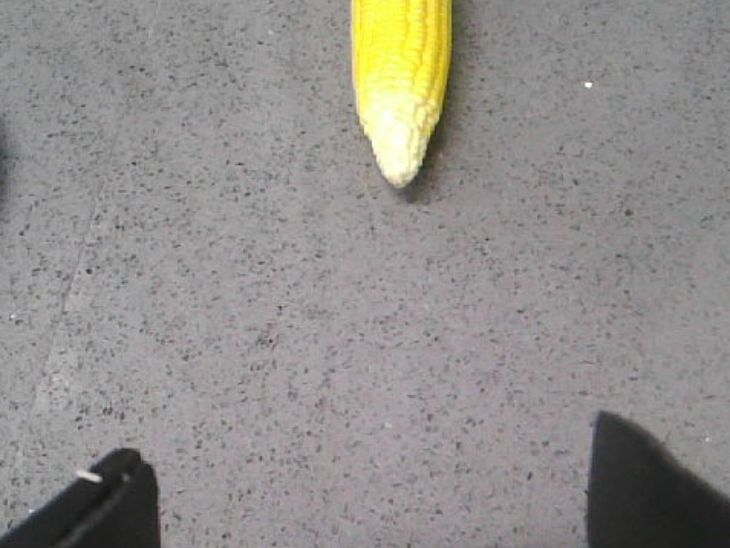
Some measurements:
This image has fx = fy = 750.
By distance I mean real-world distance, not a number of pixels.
the spot at column 387, row 458 to the spot at column 143, row 48 straight line: 0.25 metres
closer to camera (the spot at column 39, row 343 vs the spot at column 700, row 106): the spot at column 39, row 343
more distant: the spot at column 143, row 48 or the spot at column 358, row 407: the spot at column 143, row 48
the spot at column 609, row 61 depth estimate: 0.39 metres
the spot at column 39, row 343 / the spot at column 609, row 61 distance: 0.30 metres
